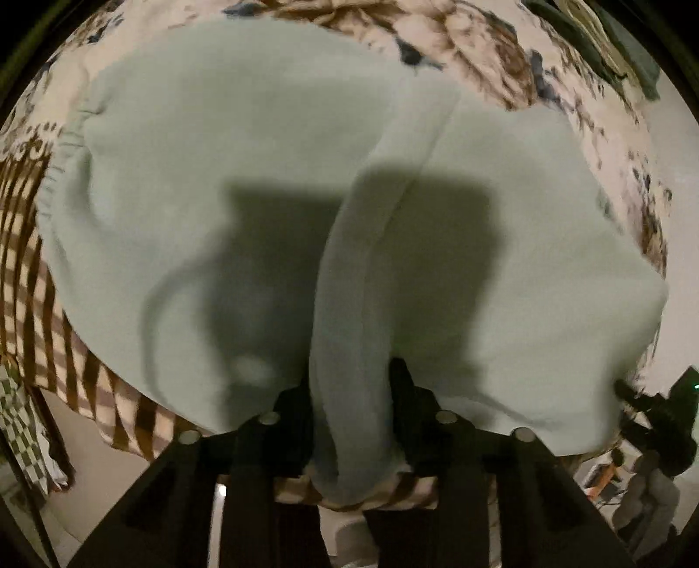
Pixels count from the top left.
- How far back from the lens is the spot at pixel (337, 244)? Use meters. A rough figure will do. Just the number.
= 0.10
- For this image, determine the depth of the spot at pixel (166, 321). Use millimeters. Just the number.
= 104
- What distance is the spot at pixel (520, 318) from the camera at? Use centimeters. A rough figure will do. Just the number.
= 14
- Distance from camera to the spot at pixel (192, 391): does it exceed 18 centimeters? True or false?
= False
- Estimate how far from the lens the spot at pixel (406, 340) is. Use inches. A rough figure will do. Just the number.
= 5
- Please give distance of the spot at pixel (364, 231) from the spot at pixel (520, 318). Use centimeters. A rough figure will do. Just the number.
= 11
